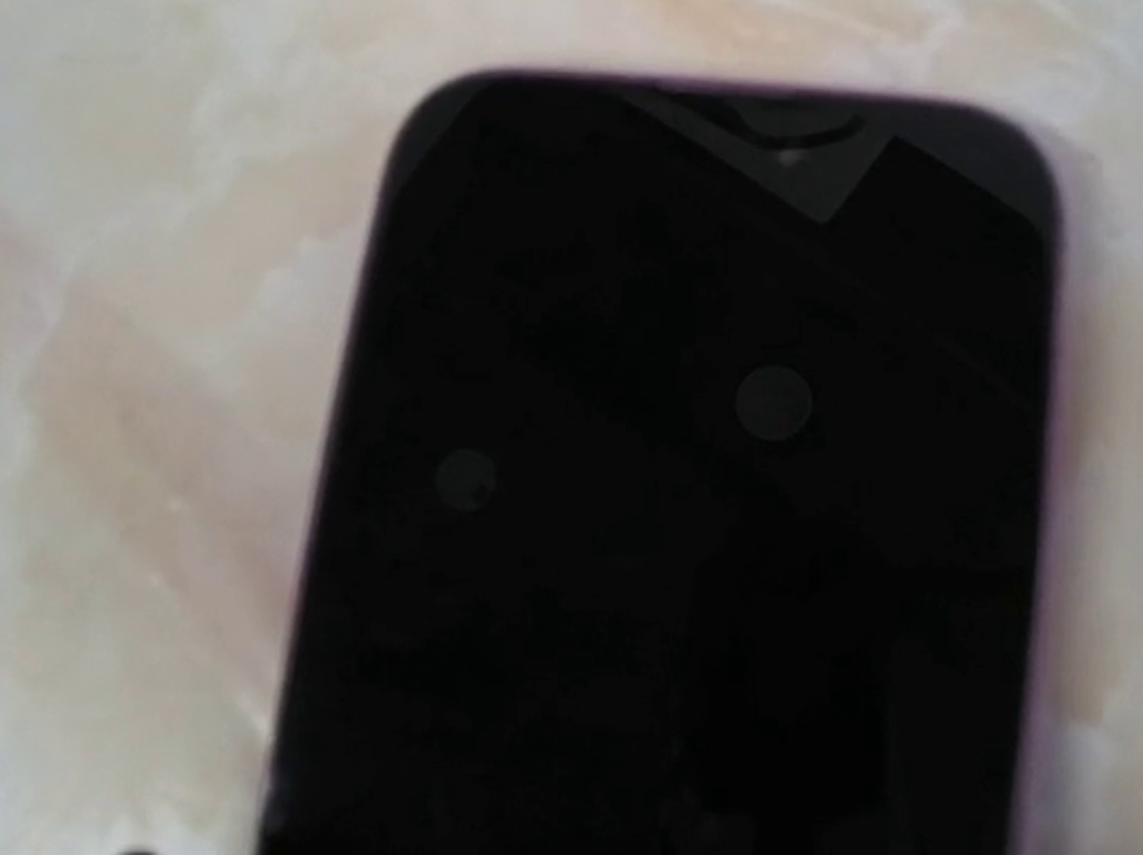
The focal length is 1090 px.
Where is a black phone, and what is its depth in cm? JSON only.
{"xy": [671, 558], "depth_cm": 10.0}
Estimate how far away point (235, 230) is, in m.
0.124
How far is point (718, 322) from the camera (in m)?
0.106
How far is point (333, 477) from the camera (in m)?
0.107
